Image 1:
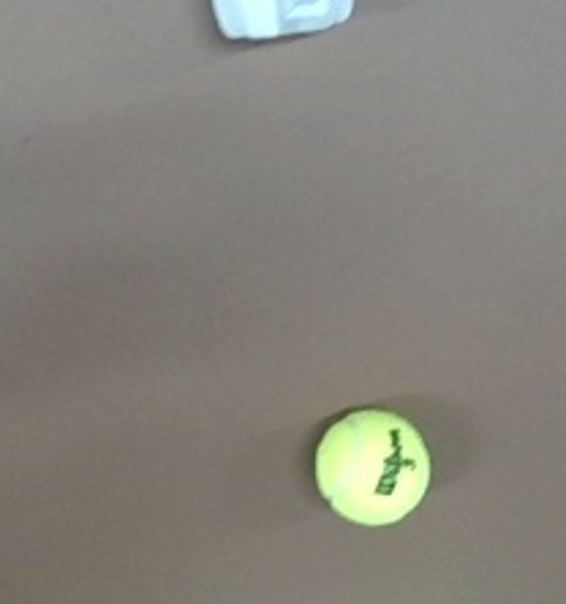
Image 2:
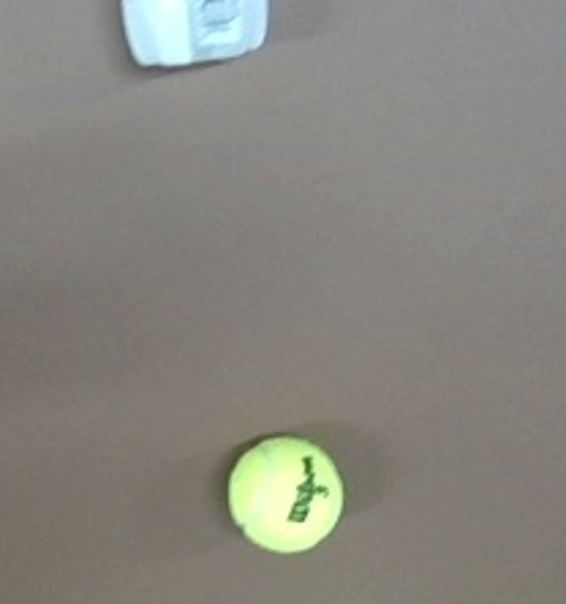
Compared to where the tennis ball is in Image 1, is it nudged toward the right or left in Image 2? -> Left.
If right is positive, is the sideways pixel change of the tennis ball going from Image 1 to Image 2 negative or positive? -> Negative.
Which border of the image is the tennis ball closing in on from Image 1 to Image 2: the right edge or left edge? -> Left edge.
